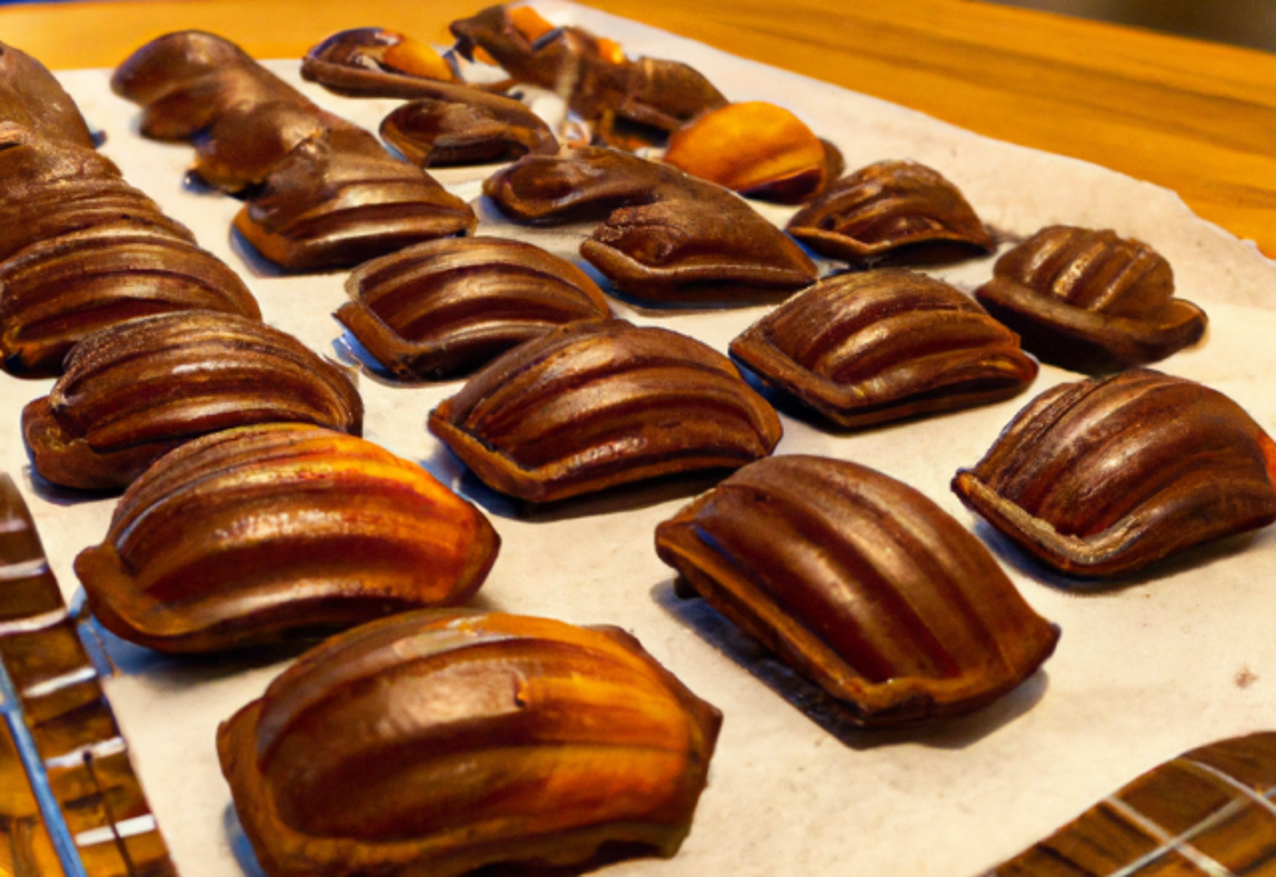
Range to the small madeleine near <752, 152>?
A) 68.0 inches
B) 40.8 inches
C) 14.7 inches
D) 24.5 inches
D
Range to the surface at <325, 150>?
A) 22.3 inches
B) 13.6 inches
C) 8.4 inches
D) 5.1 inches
A
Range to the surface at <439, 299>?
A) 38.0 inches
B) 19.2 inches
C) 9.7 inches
B
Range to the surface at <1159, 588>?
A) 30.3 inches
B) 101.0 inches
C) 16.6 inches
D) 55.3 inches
C
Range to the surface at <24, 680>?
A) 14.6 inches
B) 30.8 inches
A
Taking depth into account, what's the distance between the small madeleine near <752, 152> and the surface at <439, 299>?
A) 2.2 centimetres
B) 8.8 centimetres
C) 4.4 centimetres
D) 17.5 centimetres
D
